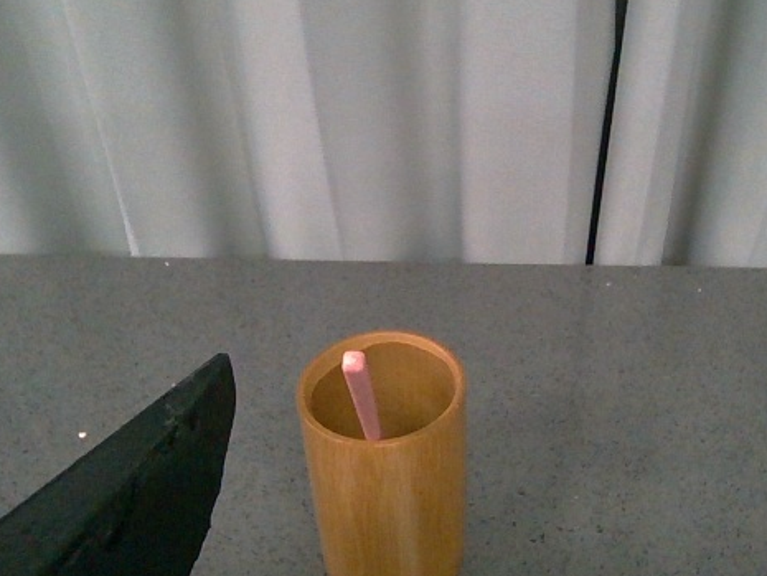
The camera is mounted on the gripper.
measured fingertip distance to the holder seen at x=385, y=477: 21.4 cm.
